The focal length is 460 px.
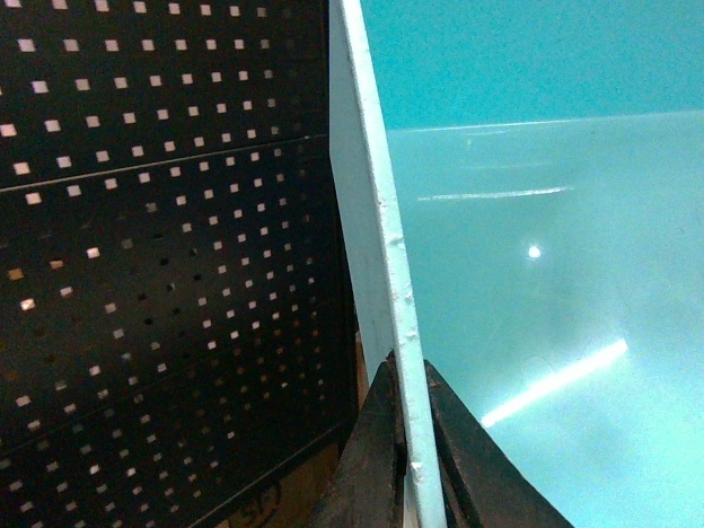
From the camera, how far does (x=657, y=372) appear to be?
0.184 meters

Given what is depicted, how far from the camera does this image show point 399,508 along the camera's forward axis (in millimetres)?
69

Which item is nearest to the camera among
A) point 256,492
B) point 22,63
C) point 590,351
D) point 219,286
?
point 590,351

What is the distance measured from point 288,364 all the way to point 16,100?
504 mm

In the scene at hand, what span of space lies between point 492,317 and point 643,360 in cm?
6.9

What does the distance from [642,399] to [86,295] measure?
0.543 metres

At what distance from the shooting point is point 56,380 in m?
0.529

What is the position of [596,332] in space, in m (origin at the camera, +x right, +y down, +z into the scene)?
(0.101, 0.028, 0.185)

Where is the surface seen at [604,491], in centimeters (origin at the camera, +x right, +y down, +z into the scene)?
(9.5, 8.6, 16.7)

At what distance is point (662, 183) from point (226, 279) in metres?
0.544

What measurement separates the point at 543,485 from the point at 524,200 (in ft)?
0.370

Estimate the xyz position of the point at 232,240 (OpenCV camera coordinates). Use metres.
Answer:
(-0.162, -0.031, 0.631)

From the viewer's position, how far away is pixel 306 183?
2.260 feet

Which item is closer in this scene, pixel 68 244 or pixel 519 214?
pixel 519 214

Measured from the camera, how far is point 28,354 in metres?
0.504

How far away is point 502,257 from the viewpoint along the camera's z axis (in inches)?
7.28

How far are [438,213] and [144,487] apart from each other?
66.2 cm

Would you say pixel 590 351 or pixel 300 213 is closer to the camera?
pixel 590 351

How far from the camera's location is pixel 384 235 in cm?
7.3

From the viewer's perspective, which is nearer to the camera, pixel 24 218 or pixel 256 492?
pixel 24 218

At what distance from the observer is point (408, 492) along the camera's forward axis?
71 millimetres

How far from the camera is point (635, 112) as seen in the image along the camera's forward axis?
7.85 inches

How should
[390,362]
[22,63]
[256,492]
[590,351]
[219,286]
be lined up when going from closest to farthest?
[390,362] → [590,351] → [22,63] → [219,286] → [256,492]
